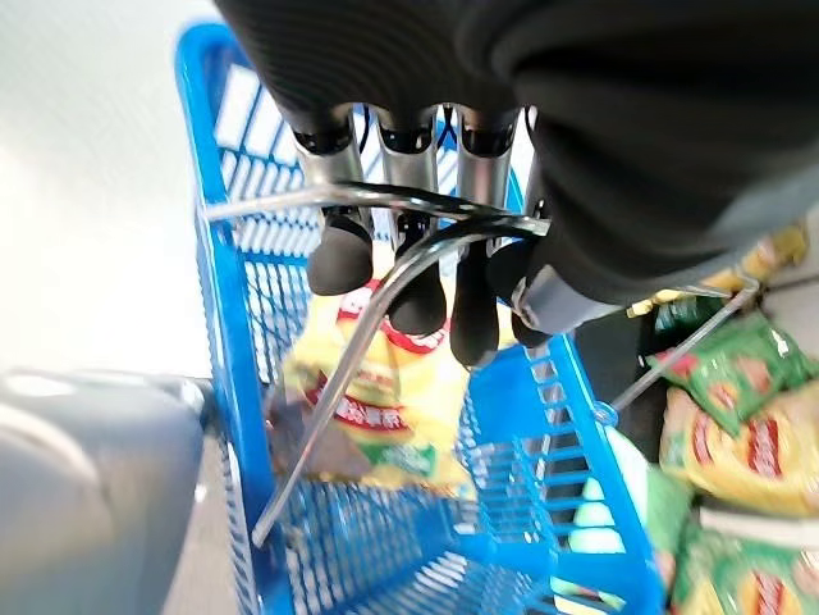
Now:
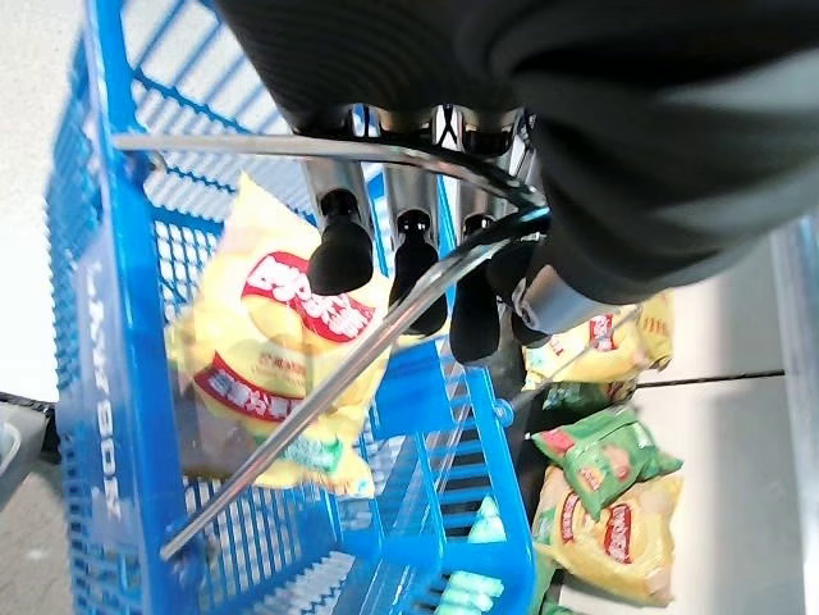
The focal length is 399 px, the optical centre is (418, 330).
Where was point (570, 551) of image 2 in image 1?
[708, 472]
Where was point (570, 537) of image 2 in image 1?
[706, 458]
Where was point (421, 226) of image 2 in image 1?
on the gripper
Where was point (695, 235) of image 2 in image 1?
on the gripper
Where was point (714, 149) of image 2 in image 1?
on the gripper
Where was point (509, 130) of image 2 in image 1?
on the gripper
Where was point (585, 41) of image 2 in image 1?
on the gripper
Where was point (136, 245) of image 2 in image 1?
moved
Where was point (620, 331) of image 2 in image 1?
hidden
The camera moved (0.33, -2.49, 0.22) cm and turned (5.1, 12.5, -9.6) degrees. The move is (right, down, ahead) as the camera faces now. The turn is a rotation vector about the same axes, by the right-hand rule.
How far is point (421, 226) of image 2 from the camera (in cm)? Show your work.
Match in image 1: it moves with the camera, so can't triangulate
Depth ≈ 13.0 cm
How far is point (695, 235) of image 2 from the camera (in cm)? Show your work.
Match in image 1: it moves with the camera, so can't triangulate
Depth ≈ 5.4 cm
